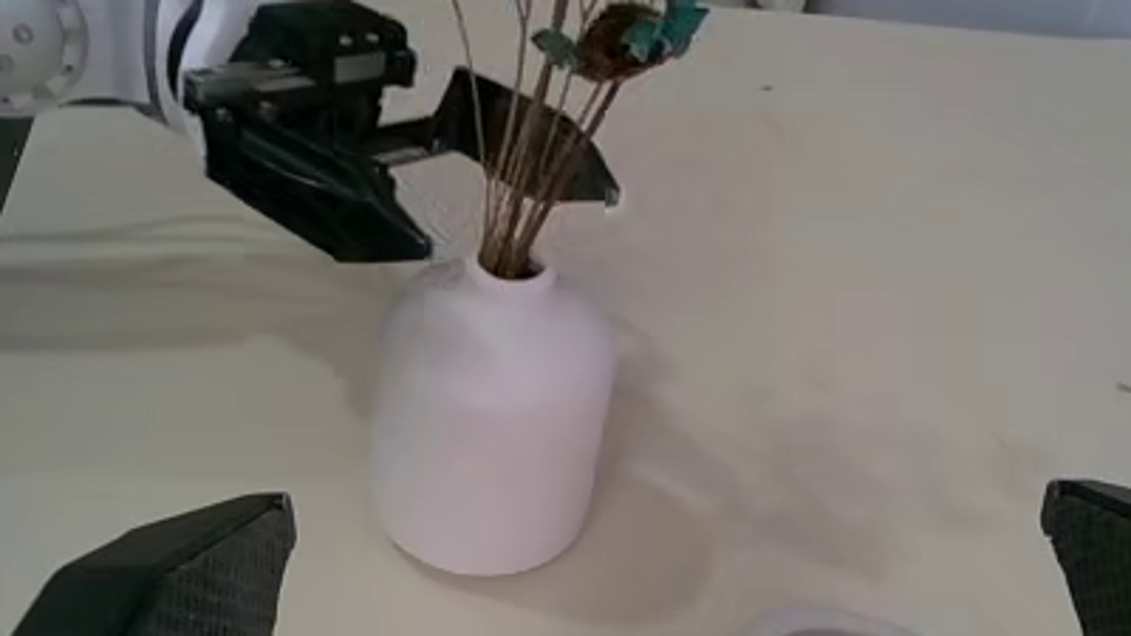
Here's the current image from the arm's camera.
Input: The short rounded white vase seen at (496,368): how wide?
Output: Roughly 0.067 m.
